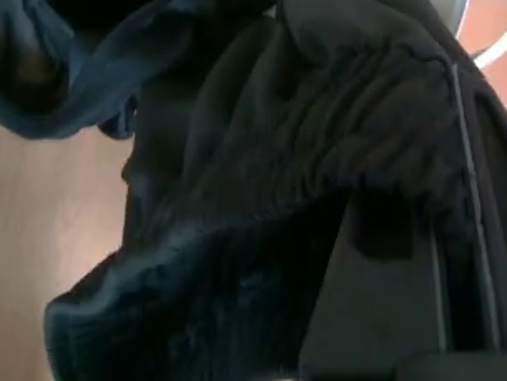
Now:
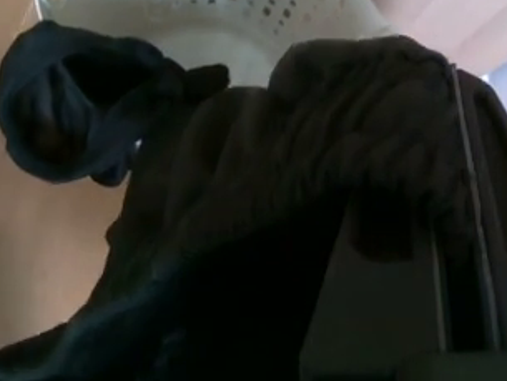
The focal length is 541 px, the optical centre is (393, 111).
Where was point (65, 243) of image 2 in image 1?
[92, 188]
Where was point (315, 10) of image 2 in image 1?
out of view
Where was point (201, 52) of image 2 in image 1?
out of view
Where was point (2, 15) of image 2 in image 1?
out of view
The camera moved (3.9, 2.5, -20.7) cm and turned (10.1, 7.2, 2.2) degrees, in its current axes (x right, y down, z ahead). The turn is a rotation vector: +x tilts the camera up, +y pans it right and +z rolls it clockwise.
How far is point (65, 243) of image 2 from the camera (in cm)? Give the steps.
Same point in image 1: (92, 188)
Lens distortion: small
With the camera's turn undone = (92, 188) rotated by (-10.1, -7.2, -2.2) degrees = (-16, 315)
Shift in x = -16 - 65 = -81 px
Pixels from centre = -16 - 393 = -409 px
Depth = (focal length * move right - pixels from centre * move ahead) / shift = (541 * 3.9 - (-409) * (-20.7)) / (-81) = (2109.9 - 8466.3) / (-81) = -6356.4 / (-81) = 78.5 cm
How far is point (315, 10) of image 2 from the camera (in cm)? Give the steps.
Same point in image 1: out of view, so can't triangulate
Depth by eye ≈ 85.7 cm
